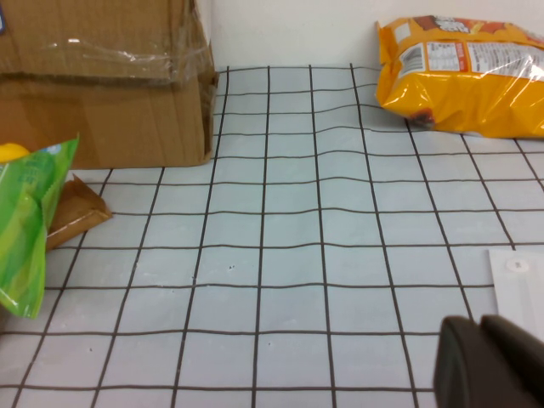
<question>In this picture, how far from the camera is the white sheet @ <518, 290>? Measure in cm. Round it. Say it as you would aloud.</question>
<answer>thirty-seven centimetres</answer>
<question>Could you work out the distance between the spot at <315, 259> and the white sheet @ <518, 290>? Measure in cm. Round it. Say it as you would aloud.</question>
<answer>fifteen centimetres</answer>
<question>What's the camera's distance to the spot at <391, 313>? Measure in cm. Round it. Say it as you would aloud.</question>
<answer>thirty-six centimetres</answer>
